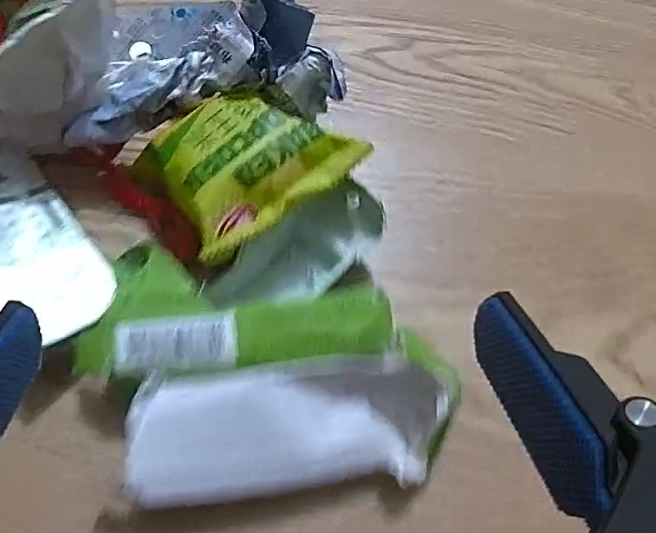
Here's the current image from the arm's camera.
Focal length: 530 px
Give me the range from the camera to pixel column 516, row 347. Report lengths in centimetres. About 10.0 centimetres.
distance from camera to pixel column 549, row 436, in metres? About 0.086 metres.
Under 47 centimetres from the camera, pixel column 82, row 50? Yes.
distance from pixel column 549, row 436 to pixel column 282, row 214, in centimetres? About 13.4 centimetres.
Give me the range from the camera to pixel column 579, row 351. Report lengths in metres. About 0.222 metres.
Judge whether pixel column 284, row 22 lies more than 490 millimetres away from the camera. No.
